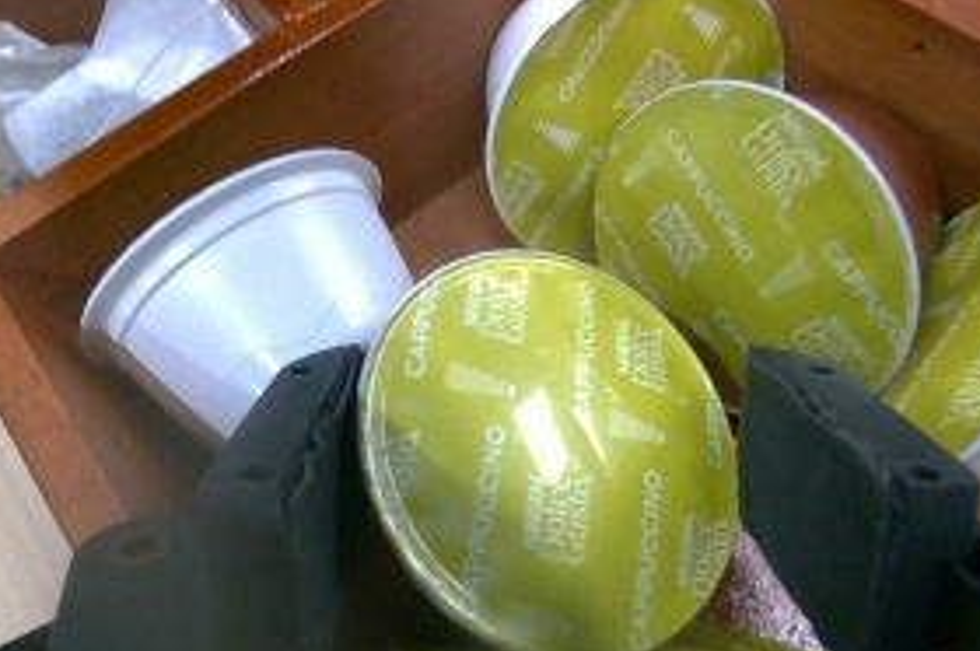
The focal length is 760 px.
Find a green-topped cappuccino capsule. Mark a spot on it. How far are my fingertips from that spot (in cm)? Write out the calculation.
Where the fingertips would meet: pixel (544, 415), depth ≈ 11.2 cm
Green-topped cappuccino capsule: pixel (551, 470), depth ≈ 7.9 cm
Ahead = object depth − fingertip depth = 7.9 − 11.2 = -3.3 cm
Right of the fingertips ≈ -0.2 cm
Down from the fingertips ≈ 0.3 cm
Total distance = √(ahead² + right² + down²) = √((-3.3)² + (-0.2)² + 0.3²) = 3.3 cm
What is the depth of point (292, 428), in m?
0.074
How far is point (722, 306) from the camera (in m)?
0.111
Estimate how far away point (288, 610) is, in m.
0.070
